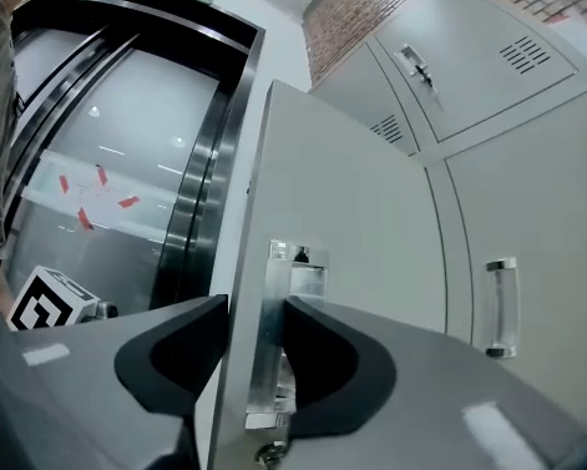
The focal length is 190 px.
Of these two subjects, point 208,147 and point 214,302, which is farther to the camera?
point 208,147

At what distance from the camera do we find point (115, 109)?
1.900 feet

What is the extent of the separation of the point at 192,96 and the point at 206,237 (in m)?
0.978

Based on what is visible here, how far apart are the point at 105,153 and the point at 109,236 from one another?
0.406 m

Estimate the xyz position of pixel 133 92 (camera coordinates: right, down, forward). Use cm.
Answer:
(-89.1, -79.5, 64.3)

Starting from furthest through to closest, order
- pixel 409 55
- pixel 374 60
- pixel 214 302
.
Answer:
pixel 374 60 → pixel 409 55 → pixel 214 302

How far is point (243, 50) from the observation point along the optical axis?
92.8 cm

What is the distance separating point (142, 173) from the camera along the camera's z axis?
676 millimetres

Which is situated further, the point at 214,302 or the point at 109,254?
the point at 109,254

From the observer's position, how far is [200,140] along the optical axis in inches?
34.12

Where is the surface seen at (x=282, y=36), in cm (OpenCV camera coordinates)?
(-2.6, -205.4, 133.8)

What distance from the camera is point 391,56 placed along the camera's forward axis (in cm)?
30.0

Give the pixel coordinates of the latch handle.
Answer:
(279, 323)

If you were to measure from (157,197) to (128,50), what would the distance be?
3.794 ft

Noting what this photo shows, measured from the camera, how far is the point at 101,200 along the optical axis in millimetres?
550

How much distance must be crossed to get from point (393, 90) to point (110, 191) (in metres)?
1.057

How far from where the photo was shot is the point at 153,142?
72.0 centimetres

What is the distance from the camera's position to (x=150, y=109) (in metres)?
0.708
